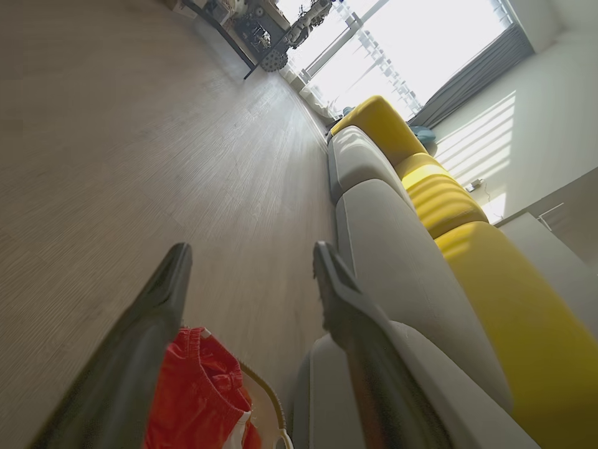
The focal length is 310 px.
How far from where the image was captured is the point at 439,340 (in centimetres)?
92.0

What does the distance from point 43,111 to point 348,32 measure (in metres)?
3.62

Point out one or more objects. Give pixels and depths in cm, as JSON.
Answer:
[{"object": "back cushions", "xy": [517, 312], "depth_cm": 136.3}]

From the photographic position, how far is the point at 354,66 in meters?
3.63

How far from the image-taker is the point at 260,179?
138.1 centimetres

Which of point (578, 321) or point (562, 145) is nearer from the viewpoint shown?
point (578, 321)

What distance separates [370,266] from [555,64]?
338.0 cm

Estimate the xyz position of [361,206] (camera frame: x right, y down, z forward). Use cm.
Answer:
(32.0, -9.4, 164.3)

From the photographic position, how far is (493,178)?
256.9cm

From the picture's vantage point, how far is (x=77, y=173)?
24.57 inches

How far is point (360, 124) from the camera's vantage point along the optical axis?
296.1 cm

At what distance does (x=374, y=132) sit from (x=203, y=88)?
1.90 metres

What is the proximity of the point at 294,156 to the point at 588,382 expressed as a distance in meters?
1.66

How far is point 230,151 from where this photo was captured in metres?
1.30

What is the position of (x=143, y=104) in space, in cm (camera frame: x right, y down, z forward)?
(-53.5, -41.5, 97.8)

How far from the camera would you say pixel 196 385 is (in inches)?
16.73

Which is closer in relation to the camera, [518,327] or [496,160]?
[518,327]

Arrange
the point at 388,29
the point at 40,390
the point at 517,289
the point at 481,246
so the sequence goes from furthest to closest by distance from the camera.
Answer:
the point at 388,29 → the point at 481,246 → the point at 517,289 → the point at 40,390
